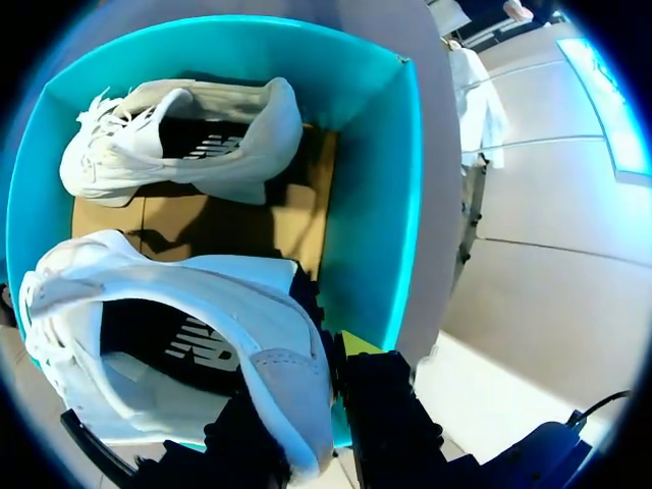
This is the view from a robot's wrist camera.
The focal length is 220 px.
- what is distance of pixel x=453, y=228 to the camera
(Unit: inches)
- Approximately 12.3 in
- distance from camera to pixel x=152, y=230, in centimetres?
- Approximately 18.0 cm
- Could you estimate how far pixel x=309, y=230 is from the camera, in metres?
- Approximately 0.232 m
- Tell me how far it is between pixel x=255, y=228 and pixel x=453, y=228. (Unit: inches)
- Approximately 11.9 in
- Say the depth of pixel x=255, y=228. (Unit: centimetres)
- Approximately 21.5 cm
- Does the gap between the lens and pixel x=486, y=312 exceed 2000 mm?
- No
